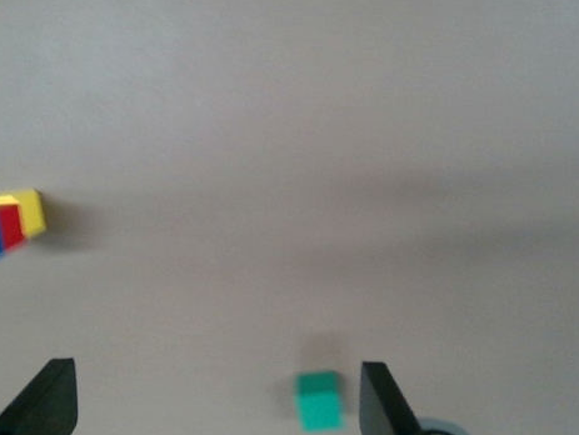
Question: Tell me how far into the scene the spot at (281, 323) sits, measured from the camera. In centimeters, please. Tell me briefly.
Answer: Roughly 60.9 centimeters.

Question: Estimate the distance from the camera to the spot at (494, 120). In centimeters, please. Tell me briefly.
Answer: Around 54.2 centimeters.

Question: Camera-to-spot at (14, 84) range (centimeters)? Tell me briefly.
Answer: Close to 54.1 centimeters.

